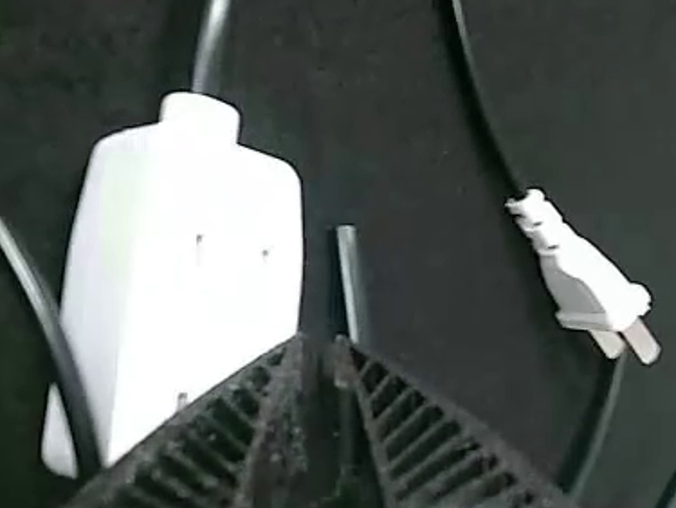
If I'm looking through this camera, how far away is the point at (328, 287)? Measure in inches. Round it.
about 6 inches

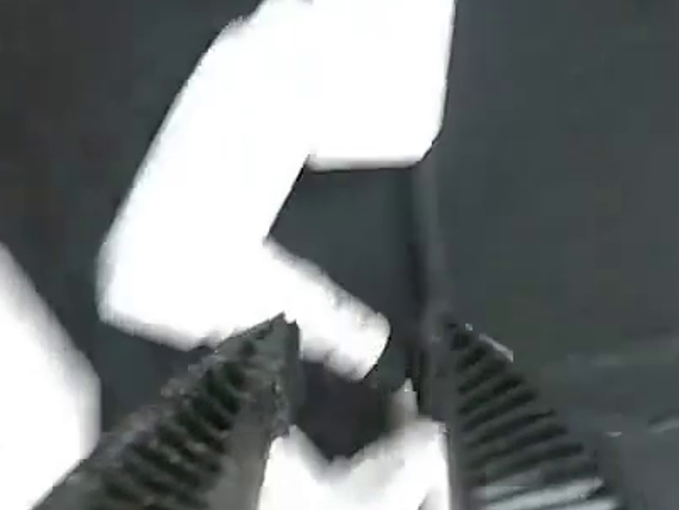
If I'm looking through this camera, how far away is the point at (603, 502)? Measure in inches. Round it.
about 3 inches

